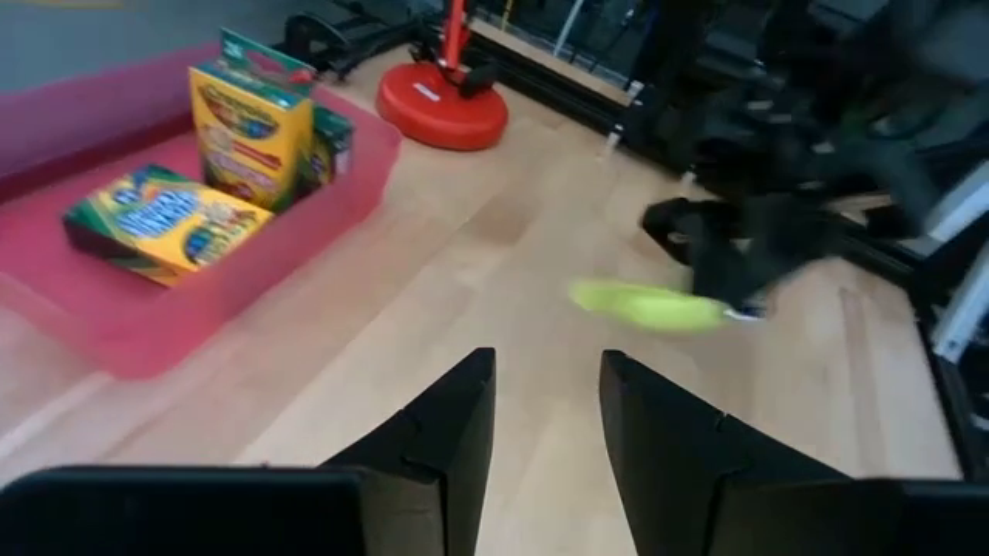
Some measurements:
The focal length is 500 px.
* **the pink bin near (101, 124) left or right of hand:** left
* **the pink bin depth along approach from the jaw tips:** 0.282 m
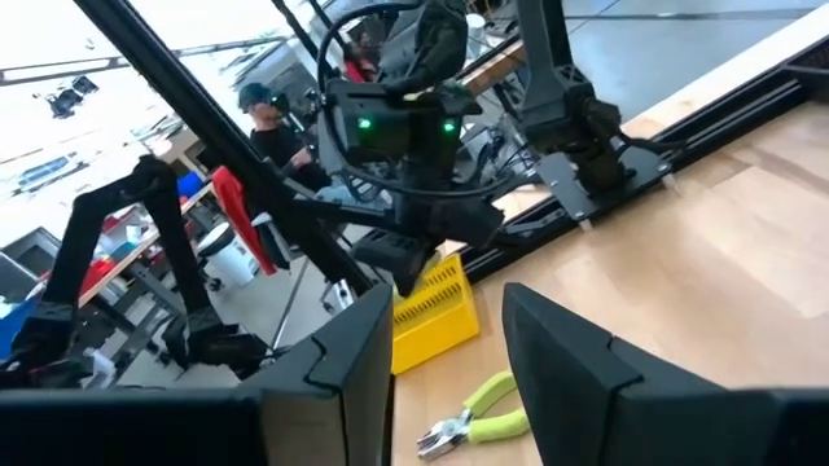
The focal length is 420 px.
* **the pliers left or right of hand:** right
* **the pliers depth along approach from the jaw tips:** 0.206 m
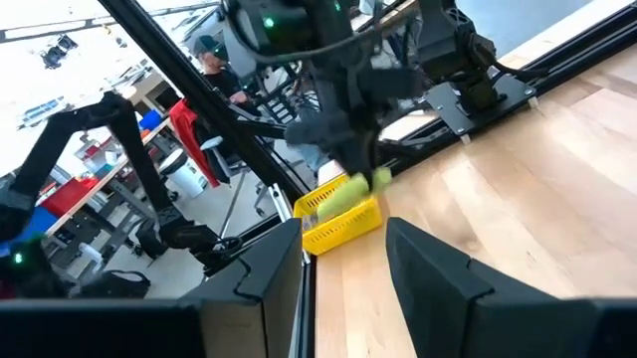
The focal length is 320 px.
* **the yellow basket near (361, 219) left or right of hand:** right
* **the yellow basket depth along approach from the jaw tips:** 0.340 m
